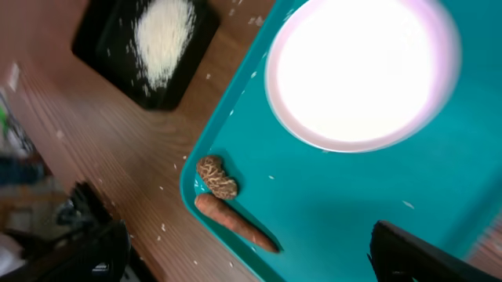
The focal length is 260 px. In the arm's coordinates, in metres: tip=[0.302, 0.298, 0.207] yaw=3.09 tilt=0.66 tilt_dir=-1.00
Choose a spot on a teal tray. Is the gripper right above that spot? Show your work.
Teal tray: at (333, 191)
Spot straight below the gripper: (325, 186)
Offset right in the image: about 0.008 m
Offset up in the image: about -0.006 m
Image right, in the arm's axes = (cos(yaw), sin(yaw)) = (cos(3.09), sin(3.09)) = (-0.999, 0.052)
Image up, in the arm's axes = (-sin(yaw), cos(yaw)) = (-0.052, -0.999)
Move = offset right * image right + offset up * image up = 0.008 * (-0.999, 0.052) + (-0.006) * (-0.052, -0.999) = (-0.008, 0.006) m
Target = tip + move = (0.302, 0.298) + (-0.008, 0.006) = (0.294, 0.304) m
Distance to move = sqrt((-0.008)^2 + 0.006^2) = 0.010 m
Lined up (within 0.02 m)? 0.010 < 0.02, so yes
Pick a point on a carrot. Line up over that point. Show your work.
Carrot: at (213, 207)
Spot straight below the gripper: (325, 186)
Offset right in the image: about -0.138 m
Offset up in the image: about -0.032 m
Image right, in the arm's axes = (cos(yaw), sin(yaw)) = (cos(3.09), sin(3.09)) = (-0.999, 0.052)
Image up, in the arm's axes = (-sin(yaw), cos(yaw)) = (-0.052, -0.999)
Move = offset right * image right + offset up * image up = -0.138 * (-0.999, 0.052) + (-0.032) * (-0.052, -0.999) = (0.140, 0.025) m
Target = tip + move = (0.302, 0.298) + (0.140, 0.025) = (0.442, 0.323) m
Distance to move = sqrt(0.140^2 + 0.025^2) = 0.142 m
Already lined up (within 0.02 m)? 0.142 >= 0.02, so no
